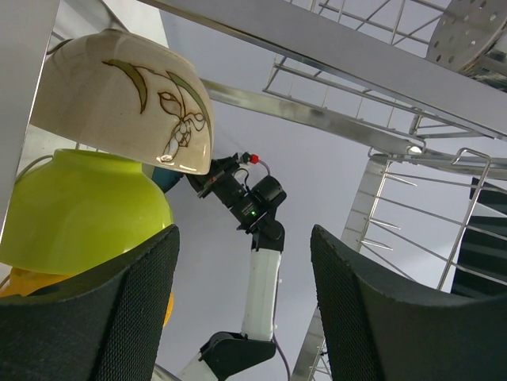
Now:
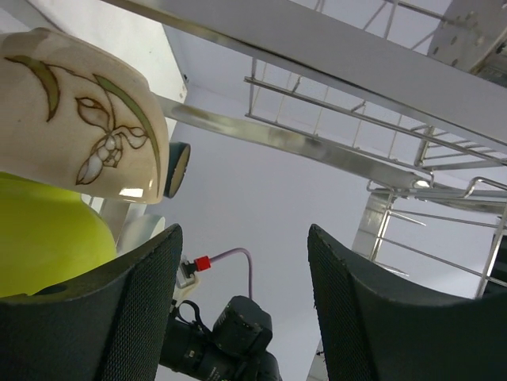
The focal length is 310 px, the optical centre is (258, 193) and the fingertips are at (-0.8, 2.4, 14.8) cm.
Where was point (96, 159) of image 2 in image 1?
[174, 141]
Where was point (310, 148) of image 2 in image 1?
[315, 119]
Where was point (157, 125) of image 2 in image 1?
[209, 109]
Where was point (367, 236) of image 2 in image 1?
[365, 196]
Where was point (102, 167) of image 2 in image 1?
[178, 147]
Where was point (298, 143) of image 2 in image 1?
[304, 114]
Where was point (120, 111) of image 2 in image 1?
[188, 101]
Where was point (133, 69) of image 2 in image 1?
[188, 62]
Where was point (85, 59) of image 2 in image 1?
[158, 58]
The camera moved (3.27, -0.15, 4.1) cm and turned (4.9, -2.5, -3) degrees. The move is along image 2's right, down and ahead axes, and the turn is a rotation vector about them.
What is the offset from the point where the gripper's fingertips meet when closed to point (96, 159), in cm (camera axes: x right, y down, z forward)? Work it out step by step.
Same point in image 1: (174, 141)
Lens distortion: small
Corrected for the turn = (174, 141) rotated by (-4.9, 2.5, 3) degrees = (191, 164)
Shift in x = 191 - 96 = 95 px
Pixels from centre = 191 - 258 = -67 px
Depth = (focal length · move right - pixels from centre · move ahead) / shift = (310 · 3.27 - (-67) · 4.1) / 95 = (1013.7 - (-274.7)) / 95 = 1288.4 / 95 = 13.6 cm
Right of the camera = (x - centre x) · depth / focal length = (96 - 258) · 13.6 / 310 = -7.1 cm
Down from the camera = (y - centre y) · depth / focal length = (159 - 193) · 13.6 / 310 = -1.5 cm
From the fingertips = (right, down, depth) - fingertips = (-7.1, -1.5, 13.6) - (-0.8, 2.4, 14.8) = (-6.3, -3.9, -1.2) cm
Between the fingers? no
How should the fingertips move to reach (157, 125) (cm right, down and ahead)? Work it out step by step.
Same point in image 1: (209, 109)
Lens distortion: small
Corrected for the turn = (209, 109) rotated by (-4.9, 2.5, 3) degrees = (227, 135)
Shift in x = 227 - 157 = 70 px
Pixels from centre = 227 - 258 = -31 px
Depth = (focal length · move right - pixels from centre · move ahead) / shift = (310 · 3.27 - (-31) · 4.1) / 70 = (1013.7 - (-127.1)) / 70 = 1140.8 / 70 = 16.3 cm
Right of the camera = (x - centre x) · depth / focal length = (157 - 258) · 16.3 / 310 = -5.3 cm
Down from the camera = (y - centre y) · depth / focal length = (125 - 193) · 16.3 / 310 = -3.6 cm
From the fingertips = (right, down, depth) - fingertips = (-5.3, -3.6, 16.3) - (-0.8, 2.4, 14.8) = (-4.5, -6.0, 1.5) cm
Between the fingers? no
